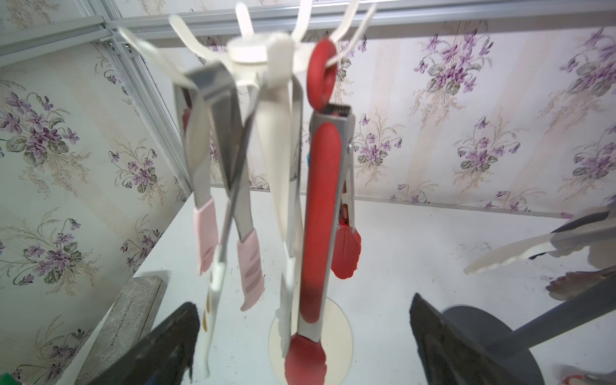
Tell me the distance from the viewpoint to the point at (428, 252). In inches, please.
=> About 18.0 in from the camera.
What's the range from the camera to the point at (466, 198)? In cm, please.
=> I'd say 55.1 cm.
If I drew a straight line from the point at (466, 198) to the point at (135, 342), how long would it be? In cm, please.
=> That's roughly 75.3 cm.
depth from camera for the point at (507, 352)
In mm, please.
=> The depth is 288 mm.
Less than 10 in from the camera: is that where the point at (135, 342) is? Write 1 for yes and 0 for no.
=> 0
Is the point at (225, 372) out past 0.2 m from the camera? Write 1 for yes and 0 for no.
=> 1
